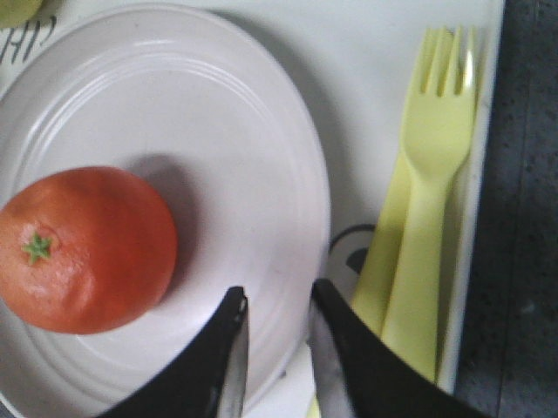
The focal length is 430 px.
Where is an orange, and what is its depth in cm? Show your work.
Position in the image: (88, 235)
Edges: (88, 167), (88, 333)
Size in the image = 333 - 167 = 166 px
Actual size ≈ 6.4 cm
Depth = focal length · actual size / size in the image = 430 · 6.4 / 166 = 16.6 cm
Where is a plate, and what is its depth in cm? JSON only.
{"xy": [159, 91], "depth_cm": 21.8}
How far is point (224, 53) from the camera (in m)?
0.207
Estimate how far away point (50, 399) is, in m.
0.198
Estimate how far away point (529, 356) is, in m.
0.151
